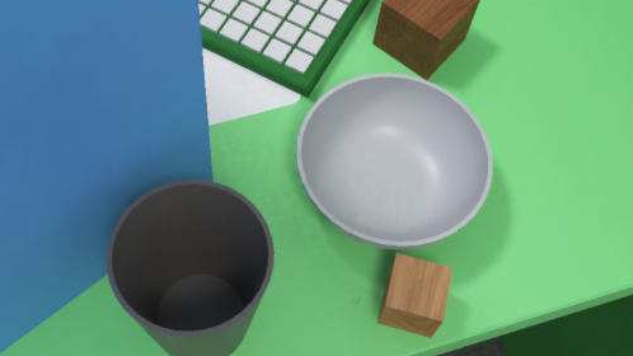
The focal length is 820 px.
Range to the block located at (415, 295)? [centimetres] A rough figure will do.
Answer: around 51 centimeters
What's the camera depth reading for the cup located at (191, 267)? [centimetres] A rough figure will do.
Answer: around 53 centimeters
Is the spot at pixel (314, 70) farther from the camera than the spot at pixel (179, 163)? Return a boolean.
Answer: true
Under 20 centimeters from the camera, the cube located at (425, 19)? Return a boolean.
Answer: false
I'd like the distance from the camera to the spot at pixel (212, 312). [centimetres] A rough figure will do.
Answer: around 53 centimeters
